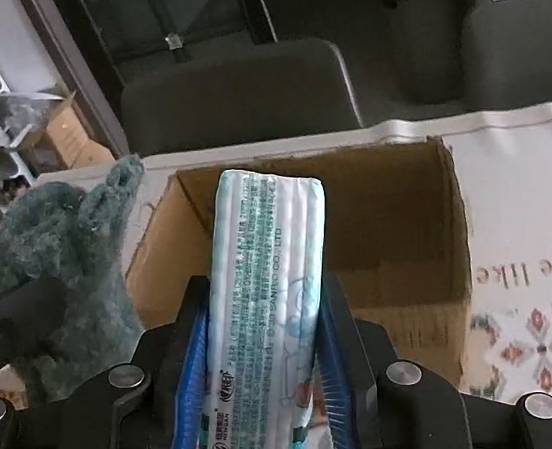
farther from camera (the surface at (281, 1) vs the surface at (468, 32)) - the surface at (281, 1)
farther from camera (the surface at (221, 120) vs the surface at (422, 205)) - the surface at (221, 120)
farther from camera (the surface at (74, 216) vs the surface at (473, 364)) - the surface at (473, 364)
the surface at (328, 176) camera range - 36.6 centimeters
